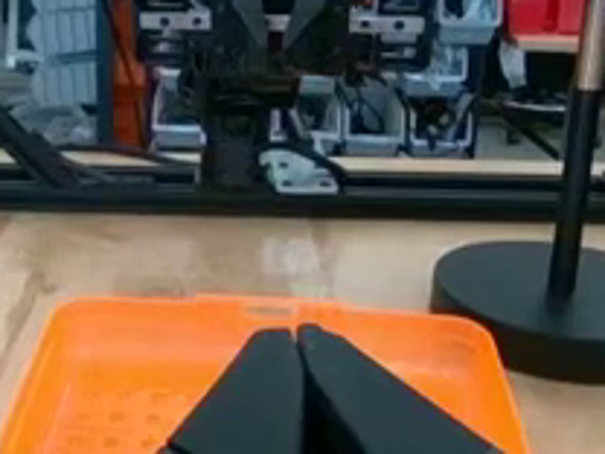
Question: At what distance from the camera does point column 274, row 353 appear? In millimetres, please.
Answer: 97 mm

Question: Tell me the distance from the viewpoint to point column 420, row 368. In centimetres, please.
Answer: 46.9 cm

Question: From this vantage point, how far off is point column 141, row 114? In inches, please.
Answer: 103.2 in

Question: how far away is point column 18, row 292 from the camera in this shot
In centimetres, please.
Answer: 58.5 cm

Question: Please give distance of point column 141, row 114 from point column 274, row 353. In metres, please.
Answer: 2.585 m

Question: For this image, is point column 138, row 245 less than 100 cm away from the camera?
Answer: yep

